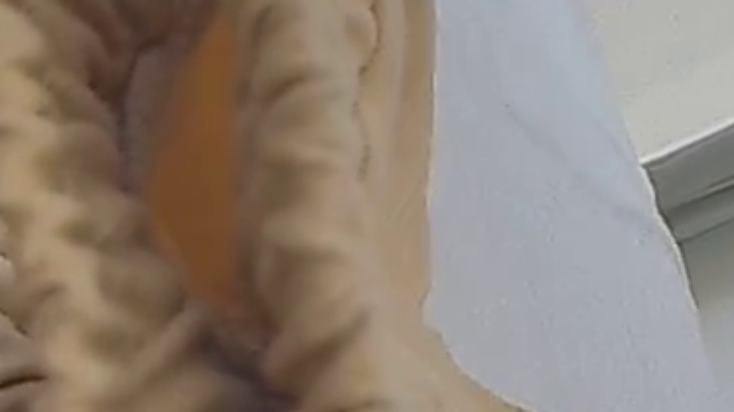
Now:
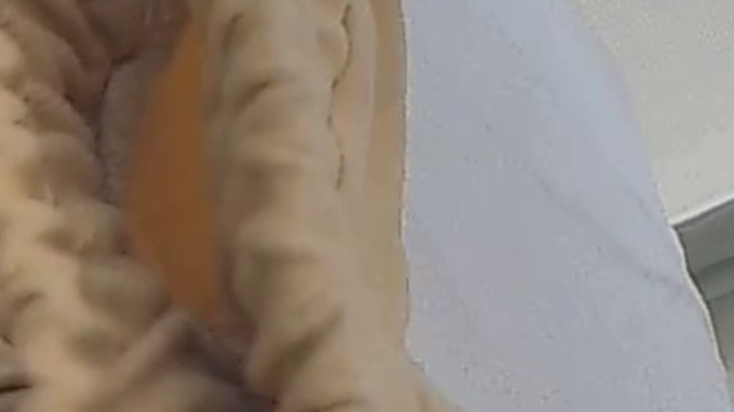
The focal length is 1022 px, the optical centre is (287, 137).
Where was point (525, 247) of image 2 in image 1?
[494, 181]
